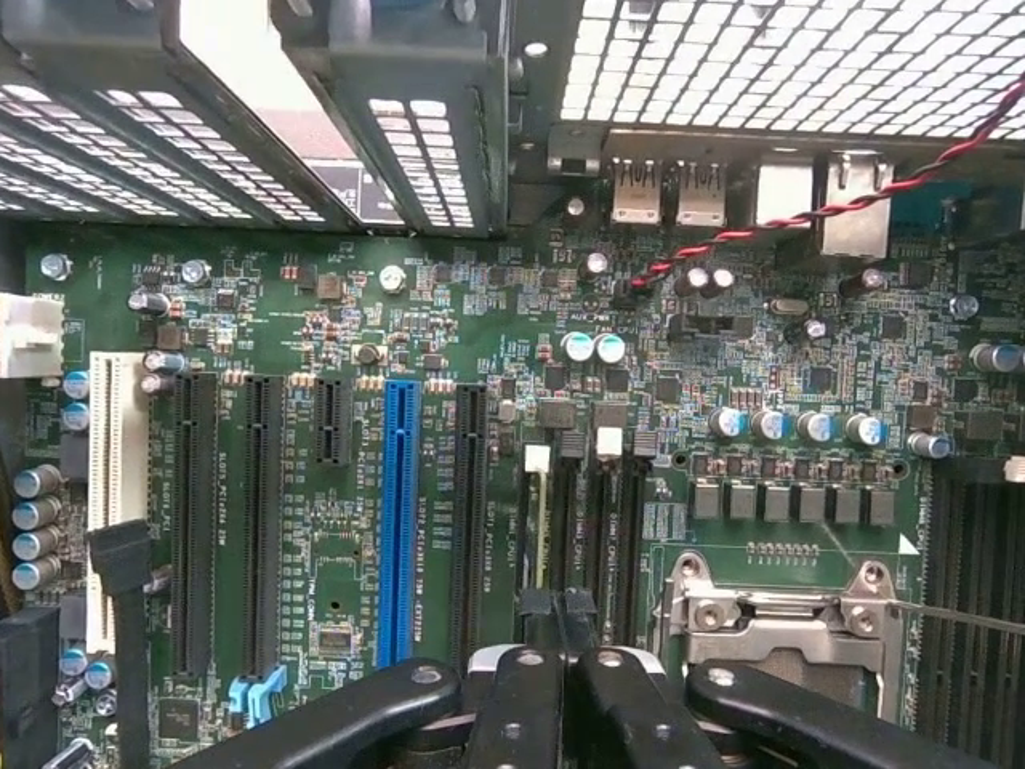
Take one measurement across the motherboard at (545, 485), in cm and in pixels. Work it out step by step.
Physical size ≈ 26.6 cm
Endpoints: (56, 495), (930, 478)
Size in pixels = √((930 - 56)² + (495 - 478)²) = 874 px
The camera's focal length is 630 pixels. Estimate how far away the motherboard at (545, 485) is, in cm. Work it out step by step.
Distance from the camera = focal length × physical size / size in pixels = 630 × 26.6 / 874 = 19.2 cm
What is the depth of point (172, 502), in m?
0.190
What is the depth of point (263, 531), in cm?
18.6
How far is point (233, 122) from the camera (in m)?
0.104
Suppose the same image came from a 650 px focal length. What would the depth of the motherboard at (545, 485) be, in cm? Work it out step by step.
Distance from the camera = focal length × physical size / size in pixels = 650 × 26.6 / 874 = 19.8 cm
